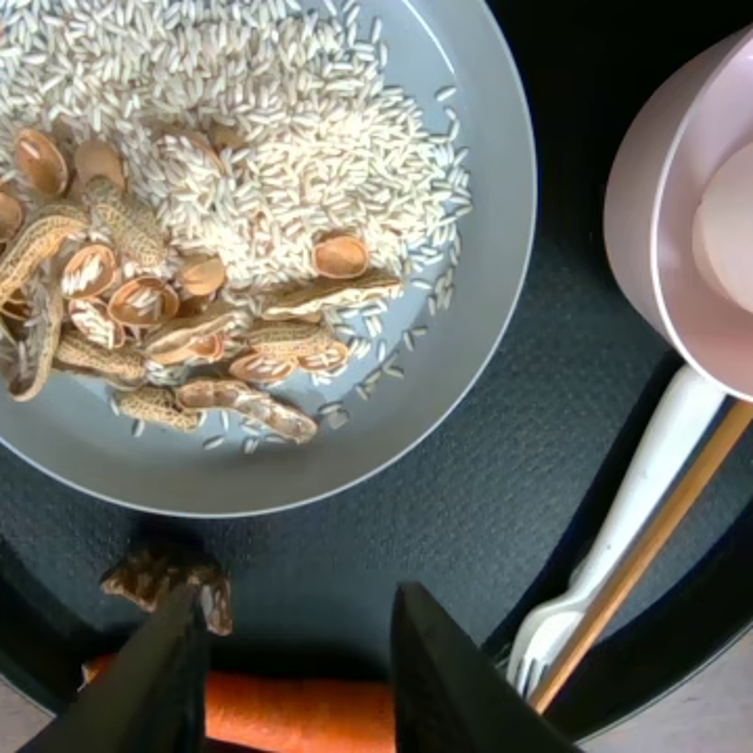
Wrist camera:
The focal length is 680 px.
The left-right offset of the carrot at pixel (268, 714) with respect to the end effector is 1.3 cm left.
With the gripper as reference, the round tray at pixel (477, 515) sits to the right.
Ignoring sideways offset, the round tray is ahead of the fingertips along the gripper's axis by 14.0 cm.
